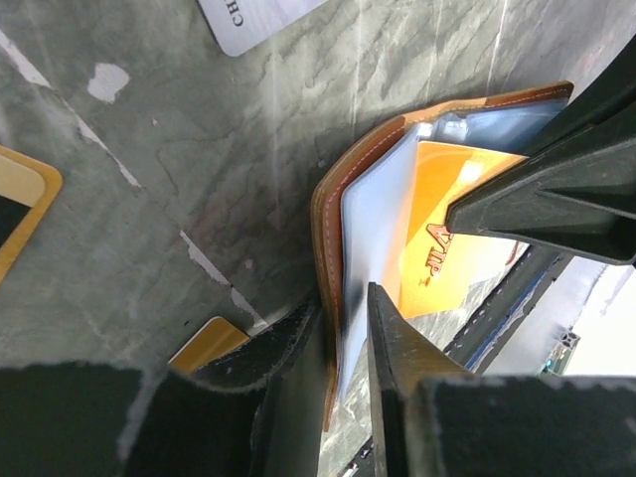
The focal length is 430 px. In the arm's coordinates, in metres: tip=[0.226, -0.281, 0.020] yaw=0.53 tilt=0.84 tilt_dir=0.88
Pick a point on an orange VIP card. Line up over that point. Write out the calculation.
Orange VIP card: pixel (443, 258)
Where the gripper would land: (326, 275)
Gap right in the picture ≈ 0.053 m
Gap up in the picture ≈ -0.014 m (measured in the arm's xy plane; from this camera angle, the point appears above the landing spot)
Picture right, in the arm's axes = (cos(yaw), sin(yaw)) = (cos(0.53), sin(0.53)) = (0.863, 0.506)
Picture up, in the arm's axes = (-sin(yaw), cos(yaw)) = (-0.506, 0.863)
Move = gap right × picture right + gap up × picture up = 0.053 × (0.863, 0.506) + (-0.014) × (-0.506, 0.863) = (0.053, 0.015) m
Goal = tip + move = (0.226, -0.281) + (0.053, 0.015) = (0.279, -0.266) m
Distance to move = √(0.053² + 0.015²) = 0.055 m
Lined up already (within 0.02 m)? 0.055 ≥ 0.02, so no
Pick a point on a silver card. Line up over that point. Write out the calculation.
Silver card: pixel (243, 20)
Where the gripper would land: (326, 275)
Gap right in the picture ≈ -0.023 m
Gap up in the picture ≈ 0.087 m
Picture right, in the arm's axes = (cos(yaw), sin(yaw)) = (cos(0.53), sin(0.53)) = (0.863, 0.506)
Picture up, in the arm's axes = (-sin(yaw), cos(yaw)) = (-0.506, 0.863)
Move = gap right × picture right + gap up × picture up = -0.023 × (0.863, 0.506) + 0.087 × (-0.506, 0.863) = (-0.064, 0.063) m
Goal = tip + move = (0.226, -0.281) + (-0.064, 0.063) = (0.162, -0.218) m
Distance to move = √((-0.064)² + 0.063²) = 0.090 m
Lined up already (within 0.02 m)? 0.090 ≥ 0.02, so no
